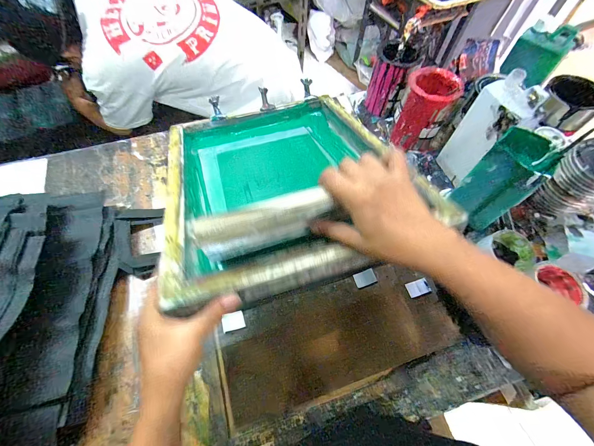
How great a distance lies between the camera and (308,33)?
2.20 m

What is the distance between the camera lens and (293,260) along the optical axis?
326 mm

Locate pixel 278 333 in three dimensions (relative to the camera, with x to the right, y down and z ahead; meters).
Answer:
(-0.032, 0.195, 0.475)

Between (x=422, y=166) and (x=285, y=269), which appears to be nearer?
(x=285, y=269)

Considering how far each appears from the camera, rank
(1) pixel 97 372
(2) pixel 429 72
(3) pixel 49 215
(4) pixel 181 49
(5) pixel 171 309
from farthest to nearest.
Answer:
(4) pixel 181 49
(2) pixel 429 72
(3) pixel 49 215
(1) pixel 97 372
(5) pixel 171 309

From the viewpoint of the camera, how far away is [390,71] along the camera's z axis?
0.64 m

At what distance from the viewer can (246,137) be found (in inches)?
26.07

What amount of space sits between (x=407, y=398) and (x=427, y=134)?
524mm

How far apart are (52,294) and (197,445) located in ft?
1.05

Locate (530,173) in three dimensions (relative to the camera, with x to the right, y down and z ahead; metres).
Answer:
(0.347, -0.073, 0.399)

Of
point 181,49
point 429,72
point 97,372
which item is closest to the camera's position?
point 97,372

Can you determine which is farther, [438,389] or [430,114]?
[430,114]

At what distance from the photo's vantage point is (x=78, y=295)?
0.45m

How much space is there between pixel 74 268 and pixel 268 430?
0.41 meters

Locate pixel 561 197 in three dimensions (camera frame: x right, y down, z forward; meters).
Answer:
(0.513, -0.049, 0.523)

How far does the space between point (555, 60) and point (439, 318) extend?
0.58 meters

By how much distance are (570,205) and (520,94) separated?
0.25 m

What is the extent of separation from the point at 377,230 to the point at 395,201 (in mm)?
35

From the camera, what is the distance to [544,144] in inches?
17.03

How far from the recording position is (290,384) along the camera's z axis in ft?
1.45

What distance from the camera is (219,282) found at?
0.32 metres

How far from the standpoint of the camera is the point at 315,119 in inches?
26.49

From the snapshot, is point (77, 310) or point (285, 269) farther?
point (77, 310)
